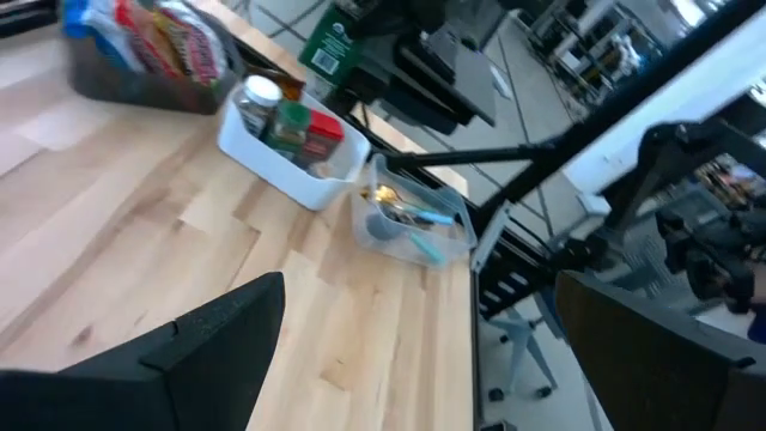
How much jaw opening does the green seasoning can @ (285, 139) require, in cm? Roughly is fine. 4 centimeters
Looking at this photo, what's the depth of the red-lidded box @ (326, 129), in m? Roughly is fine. 0.56 meters
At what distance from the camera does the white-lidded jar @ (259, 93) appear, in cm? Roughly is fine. 48 centimeters
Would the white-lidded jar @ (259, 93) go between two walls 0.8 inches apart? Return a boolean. false
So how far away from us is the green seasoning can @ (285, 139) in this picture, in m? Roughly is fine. 0.51 meters
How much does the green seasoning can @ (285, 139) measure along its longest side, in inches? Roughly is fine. 3 inches
